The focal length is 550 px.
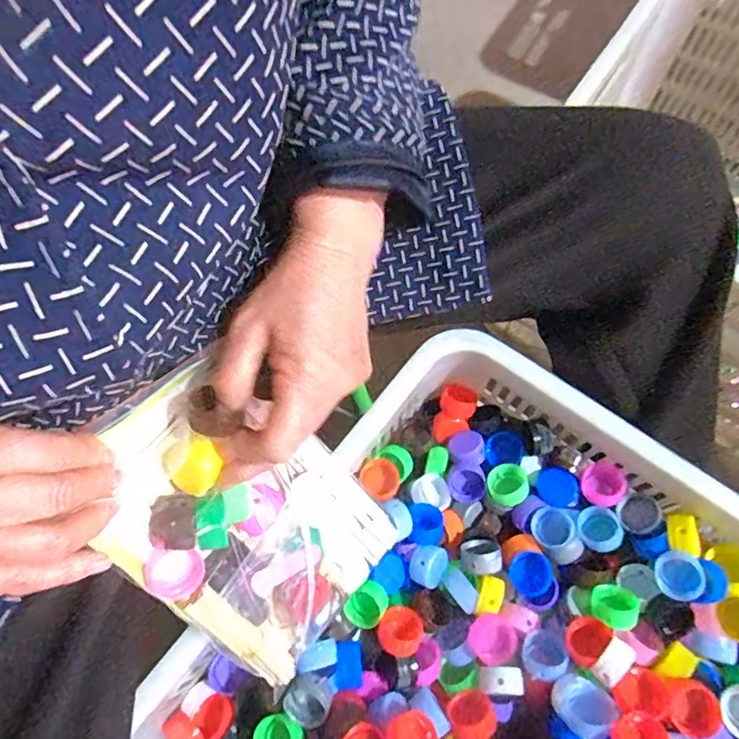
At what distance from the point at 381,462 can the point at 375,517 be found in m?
0.06

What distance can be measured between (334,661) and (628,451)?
269 millimetres

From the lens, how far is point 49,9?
0.423 feet

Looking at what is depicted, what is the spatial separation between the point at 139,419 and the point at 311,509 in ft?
0.42

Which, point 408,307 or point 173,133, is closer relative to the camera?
point 173,133

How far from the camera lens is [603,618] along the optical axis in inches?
16.11

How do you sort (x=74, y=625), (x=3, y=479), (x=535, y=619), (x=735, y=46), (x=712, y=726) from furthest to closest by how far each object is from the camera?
(x=735, y=46), (x=535, y=619), (x=712, y=726), (x=74, y=625), (x=3, y=479)

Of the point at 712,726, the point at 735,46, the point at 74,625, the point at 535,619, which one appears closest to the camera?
the point at 74,625

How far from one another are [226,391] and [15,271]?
0.17 m

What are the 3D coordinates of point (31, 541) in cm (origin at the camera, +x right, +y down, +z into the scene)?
(-15.5, 7.9, 25.3)

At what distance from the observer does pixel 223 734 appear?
0.41 m

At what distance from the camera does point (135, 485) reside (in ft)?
1.10

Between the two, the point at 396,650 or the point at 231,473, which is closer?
the point at 231,473

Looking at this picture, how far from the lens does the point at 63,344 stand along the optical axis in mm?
159

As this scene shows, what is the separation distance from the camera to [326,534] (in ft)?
1.27

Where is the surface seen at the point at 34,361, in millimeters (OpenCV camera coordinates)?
(-96, -2, 158)

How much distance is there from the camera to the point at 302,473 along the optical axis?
38.2 cm

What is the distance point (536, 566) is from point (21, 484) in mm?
363

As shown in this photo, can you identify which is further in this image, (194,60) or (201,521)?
(201,521)

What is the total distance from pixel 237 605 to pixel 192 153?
286 mm

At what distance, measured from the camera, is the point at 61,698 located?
0.901ft

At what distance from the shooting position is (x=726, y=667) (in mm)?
395

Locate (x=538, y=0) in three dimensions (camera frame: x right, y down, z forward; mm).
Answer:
(325, -708, 1063)
